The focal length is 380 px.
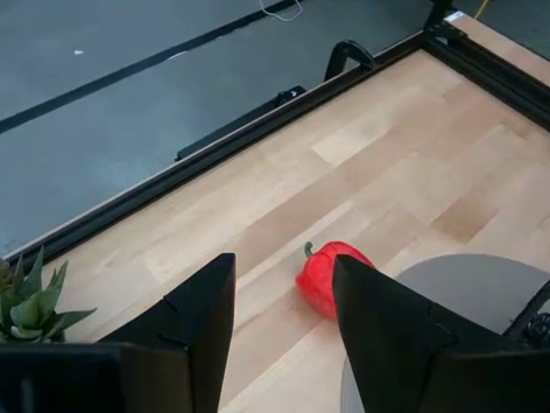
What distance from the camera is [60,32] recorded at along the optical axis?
1992 mm

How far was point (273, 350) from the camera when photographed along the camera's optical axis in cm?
41.1

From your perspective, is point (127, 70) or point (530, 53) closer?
point (530, 53)

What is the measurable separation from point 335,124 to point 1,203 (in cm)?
138.2

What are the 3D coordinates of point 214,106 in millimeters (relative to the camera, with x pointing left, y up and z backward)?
(292, 480, -1807)

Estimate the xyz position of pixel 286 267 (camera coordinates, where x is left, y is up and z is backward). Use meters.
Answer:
(-0.013, -0.075, -0.468)

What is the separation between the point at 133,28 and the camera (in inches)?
81.99

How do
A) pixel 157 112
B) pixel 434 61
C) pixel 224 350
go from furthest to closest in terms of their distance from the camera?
pixel 157 112, pixel 434 61, pixel 224 350

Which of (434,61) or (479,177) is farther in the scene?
(434,61)

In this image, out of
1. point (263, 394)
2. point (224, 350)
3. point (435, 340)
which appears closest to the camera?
point (435, 340)

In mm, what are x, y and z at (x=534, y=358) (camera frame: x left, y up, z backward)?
(-28, -17, -43)

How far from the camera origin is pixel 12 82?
5.701 ft

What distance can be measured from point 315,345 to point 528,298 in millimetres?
280

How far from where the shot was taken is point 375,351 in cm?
7.9

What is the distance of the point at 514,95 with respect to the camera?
2.293 ft

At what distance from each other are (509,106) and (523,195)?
0.206 meters

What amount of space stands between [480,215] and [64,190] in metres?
1.438

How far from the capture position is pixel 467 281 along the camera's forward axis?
1.602 ft

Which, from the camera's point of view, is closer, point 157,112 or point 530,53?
point 530,53

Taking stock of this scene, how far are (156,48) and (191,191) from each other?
5.894 ft

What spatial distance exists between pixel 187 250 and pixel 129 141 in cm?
132.2

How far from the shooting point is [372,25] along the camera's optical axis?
240.1cm

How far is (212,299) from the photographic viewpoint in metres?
0.074
